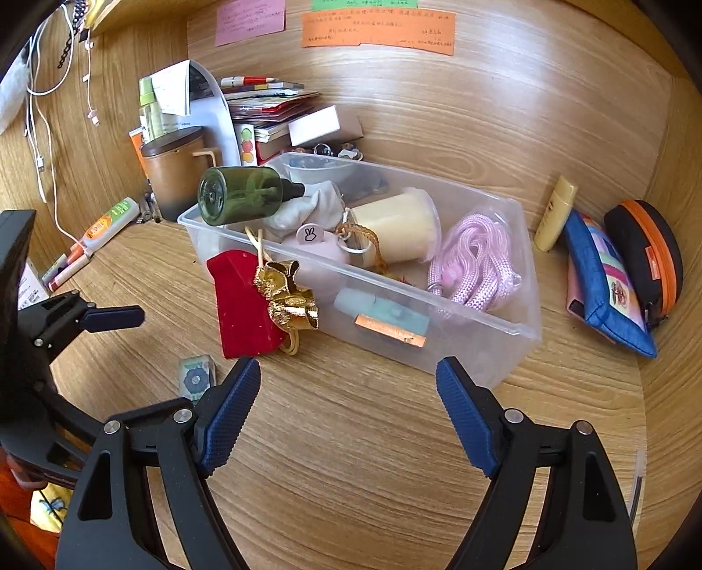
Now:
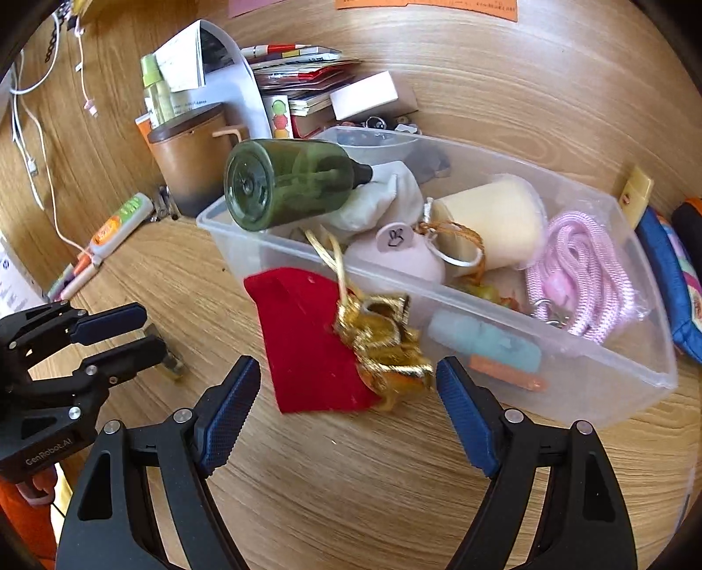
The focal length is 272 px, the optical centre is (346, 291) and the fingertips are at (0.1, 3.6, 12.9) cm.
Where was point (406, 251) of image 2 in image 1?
[318, 244]
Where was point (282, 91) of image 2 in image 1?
[249, 121]
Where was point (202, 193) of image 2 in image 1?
[182, 201]
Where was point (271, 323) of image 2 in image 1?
[222, 291]
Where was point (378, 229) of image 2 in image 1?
[299, 228]
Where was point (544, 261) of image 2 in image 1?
[444, 255]
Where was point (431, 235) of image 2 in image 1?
[345, 235]
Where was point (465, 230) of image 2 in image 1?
[363, 229]
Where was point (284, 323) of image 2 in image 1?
[230, 290]
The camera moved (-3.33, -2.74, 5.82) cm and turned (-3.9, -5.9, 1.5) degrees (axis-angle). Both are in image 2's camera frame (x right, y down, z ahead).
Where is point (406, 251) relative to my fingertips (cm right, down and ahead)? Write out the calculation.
In image 1: (318, 244)
Lens distortion: small
Without the rotation = (318, 244) rotated by (3.9, 5.9, -1.5) degrees = (344, 225)
Parallax in x = 344 - 406 = -62 px
Pixels from centre = 344 - 346 = -2 px
Depth = (focal length × move right - pixels from centre × move ahead) / parallax = (272 × (-3.33) - (-2) × 5.82) / (-62) = (-905.76 - (-11.64)) / (-62) = -894.12 / (-62) = 14.4 cm
Right of the camera = (x - centre x) × depth / focal length = (406 - 346) × 14.4 / 272 = 3.2 cm
Down from the camera = (y - centre y) × depth / focal length = (251 - 291) × 14.4 / 272 = -2.1 cm
From the fingertips = (right, down, depth) - fingertips = (3.2, -2.1, 14.4) - (0.1, 3.6, 12.9) = (3.1, -5.7, 1.5) cm
Would the fingertips close on that exact spot? no
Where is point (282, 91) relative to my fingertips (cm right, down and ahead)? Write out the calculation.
In image 1: (249, 121)
Lens distortion: too large to triangulate
Depth ≈ 21.1 cm
Right of the camera ≈ -6.4 cm
Down from the camera ≈ -20.0 cm
From the fingertips = (right, down, depth) - fingertips = (-6.4, -20.0, 21.1) - (0.1, 3.6, 12.9) = (-6.5, -23.6, 8.2) cm
Would the fingertips close on that exact spot? no
